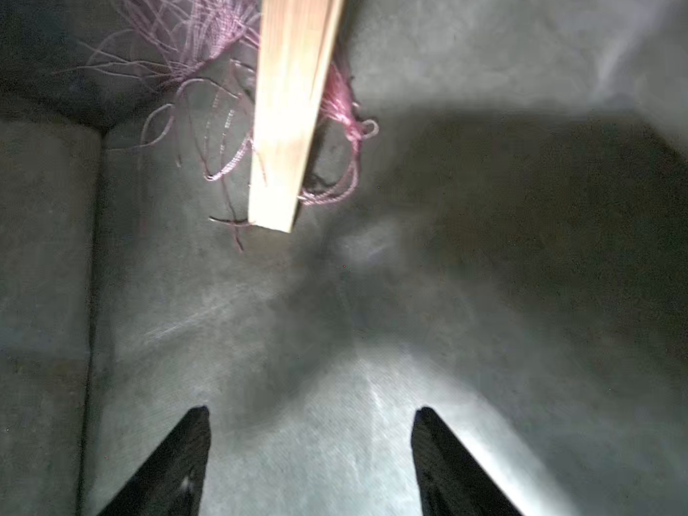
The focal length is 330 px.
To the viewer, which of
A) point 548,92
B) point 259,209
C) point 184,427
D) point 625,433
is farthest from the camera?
point 259,209

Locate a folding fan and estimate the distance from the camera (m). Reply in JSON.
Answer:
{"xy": [293, 89], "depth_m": 0.130}

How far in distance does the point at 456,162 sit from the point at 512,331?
0.074m

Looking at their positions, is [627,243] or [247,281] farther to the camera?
[247,281]

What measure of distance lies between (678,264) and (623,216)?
0.071 feet

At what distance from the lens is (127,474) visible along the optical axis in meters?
0.186

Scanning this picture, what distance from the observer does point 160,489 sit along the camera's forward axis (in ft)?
0.214

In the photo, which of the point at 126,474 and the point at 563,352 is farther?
the point at 126,474

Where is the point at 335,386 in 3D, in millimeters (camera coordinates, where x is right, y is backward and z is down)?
(-5, -167, 59)

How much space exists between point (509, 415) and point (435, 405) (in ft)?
0.092

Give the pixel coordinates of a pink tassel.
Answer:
[201, 27]

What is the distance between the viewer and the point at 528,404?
0.460 feet

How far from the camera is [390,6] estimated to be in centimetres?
18.6

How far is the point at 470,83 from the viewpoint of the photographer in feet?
0.536

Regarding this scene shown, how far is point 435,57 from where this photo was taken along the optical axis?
172mm

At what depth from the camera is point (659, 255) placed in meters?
0.130

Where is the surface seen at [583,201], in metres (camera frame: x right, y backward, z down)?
(0.094, -0.140, -0.021)

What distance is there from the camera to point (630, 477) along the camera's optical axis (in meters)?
0.127

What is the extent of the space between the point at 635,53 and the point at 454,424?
0.515ft
